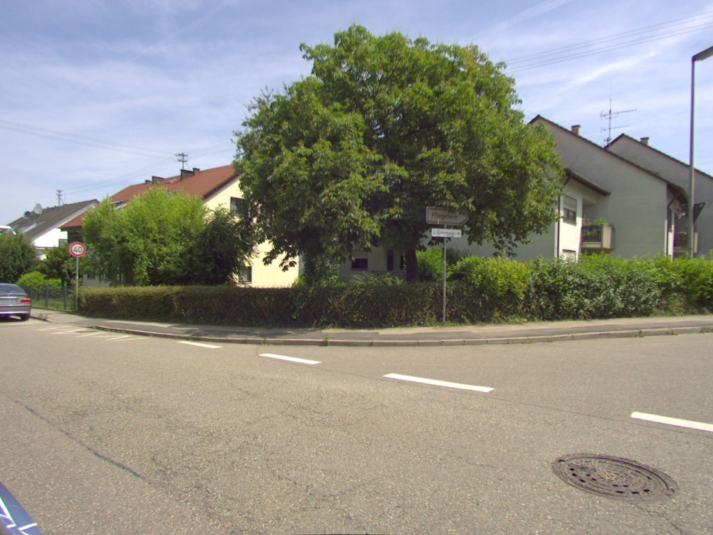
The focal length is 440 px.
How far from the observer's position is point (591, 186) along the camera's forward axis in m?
24.6

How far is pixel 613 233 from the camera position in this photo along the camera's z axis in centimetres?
2645

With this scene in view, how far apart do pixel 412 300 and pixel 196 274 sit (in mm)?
17009

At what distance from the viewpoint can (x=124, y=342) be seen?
10.6m

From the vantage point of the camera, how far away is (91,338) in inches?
452

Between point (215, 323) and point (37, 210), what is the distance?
186 ft

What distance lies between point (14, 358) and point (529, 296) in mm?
12227

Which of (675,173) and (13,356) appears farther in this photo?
(675,173)

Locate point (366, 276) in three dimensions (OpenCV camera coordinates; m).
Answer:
(0.62, 0.58, 29.04)

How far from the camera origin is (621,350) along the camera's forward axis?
887cm

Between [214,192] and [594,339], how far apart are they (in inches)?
1128

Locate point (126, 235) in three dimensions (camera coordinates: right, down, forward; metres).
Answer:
(-12.60, -1.73, 23.98)

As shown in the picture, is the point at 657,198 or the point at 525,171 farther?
the point at 657,198

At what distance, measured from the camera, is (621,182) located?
2685cm

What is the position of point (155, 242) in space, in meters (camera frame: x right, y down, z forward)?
(-12.22, -1.46, 26.70)

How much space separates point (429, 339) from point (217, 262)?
20.5m

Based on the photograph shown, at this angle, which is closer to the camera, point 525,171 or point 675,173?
point 525,171

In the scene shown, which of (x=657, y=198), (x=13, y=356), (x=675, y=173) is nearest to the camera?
(x=13, y=356)

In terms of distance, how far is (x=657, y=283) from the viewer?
44.9 ft

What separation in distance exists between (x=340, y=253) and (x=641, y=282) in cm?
891

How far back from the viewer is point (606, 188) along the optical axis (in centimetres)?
2736

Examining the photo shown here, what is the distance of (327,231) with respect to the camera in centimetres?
1172

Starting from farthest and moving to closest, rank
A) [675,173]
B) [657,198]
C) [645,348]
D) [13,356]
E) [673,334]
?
[675,173], [657,198], [673,334], [645,348], [13,356]
